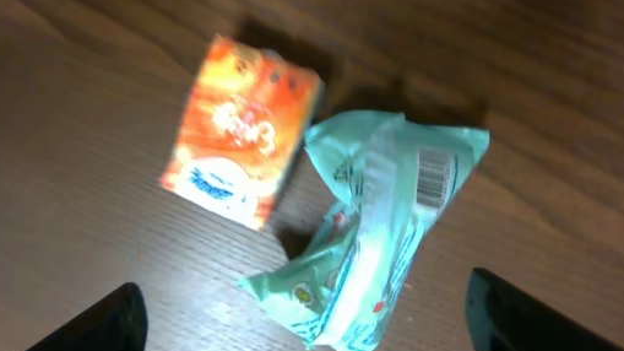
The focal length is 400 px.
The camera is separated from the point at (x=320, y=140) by 17.5 centimetres.
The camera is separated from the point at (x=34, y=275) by 22.2 centimetres.
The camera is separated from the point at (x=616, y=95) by 18.6 centimetres.
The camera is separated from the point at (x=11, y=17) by 20.3 centimetres.
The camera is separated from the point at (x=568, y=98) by 18.8 centimetres.
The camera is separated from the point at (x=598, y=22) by 18.3 centimetres.
